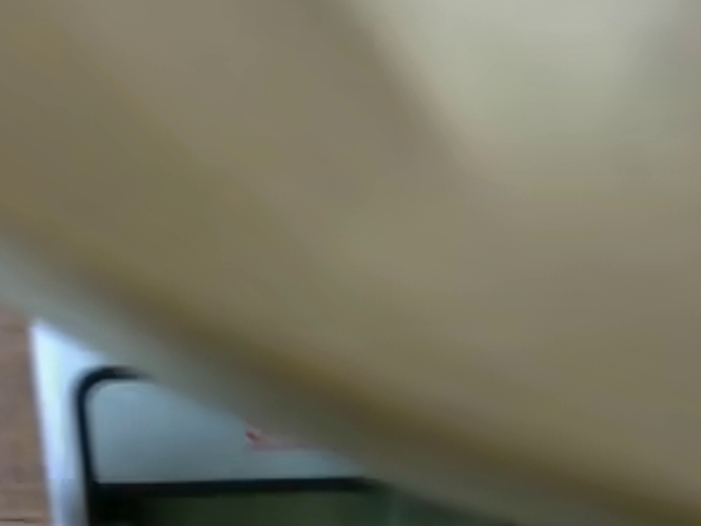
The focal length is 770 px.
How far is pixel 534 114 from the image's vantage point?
0.121m

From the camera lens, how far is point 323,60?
0.121 m

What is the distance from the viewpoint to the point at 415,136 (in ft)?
0.396

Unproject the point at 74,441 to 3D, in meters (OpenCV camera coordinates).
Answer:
(-0.038, 0.025, 0.105)

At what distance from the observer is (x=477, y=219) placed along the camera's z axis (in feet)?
0.393

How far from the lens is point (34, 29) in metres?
0.122

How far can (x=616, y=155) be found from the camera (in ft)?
0.396

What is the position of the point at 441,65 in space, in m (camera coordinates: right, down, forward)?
(0.014, -0.031, 0.121)

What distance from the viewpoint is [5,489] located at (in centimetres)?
12.8

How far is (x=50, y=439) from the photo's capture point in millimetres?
106

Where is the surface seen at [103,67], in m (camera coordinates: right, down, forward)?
(-0.038, -0.030, 0.121)

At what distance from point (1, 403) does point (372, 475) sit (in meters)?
0.065

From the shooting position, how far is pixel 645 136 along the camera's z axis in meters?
0.121

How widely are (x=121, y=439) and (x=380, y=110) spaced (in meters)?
0.062

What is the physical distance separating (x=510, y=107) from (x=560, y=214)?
1.8cm

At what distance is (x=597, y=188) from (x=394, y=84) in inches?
1.41

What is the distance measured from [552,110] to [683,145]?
0.022m

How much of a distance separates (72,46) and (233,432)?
0.065m
